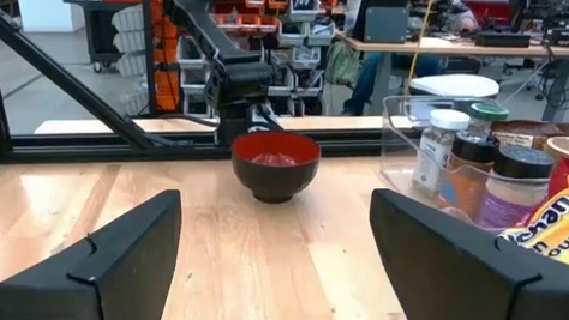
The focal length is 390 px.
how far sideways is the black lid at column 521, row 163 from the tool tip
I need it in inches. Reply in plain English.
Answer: The side-to-side move that centers the gripper on the black lid at column 521, row 163 is 9.9 in to the right.
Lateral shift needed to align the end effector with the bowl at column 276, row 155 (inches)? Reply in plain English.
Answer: The side-to-side move that centers the gripper on the bowl is 1.7 in to the right.
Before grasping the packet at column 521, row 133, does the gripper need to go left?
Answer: No
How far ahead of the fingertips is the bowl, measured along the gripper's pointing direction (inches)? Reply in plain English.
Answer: The fingertips would draw level with the bowl after a forward move of 15.7 in.
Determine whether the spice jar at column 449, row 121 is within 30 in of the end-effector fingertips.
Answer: Yes
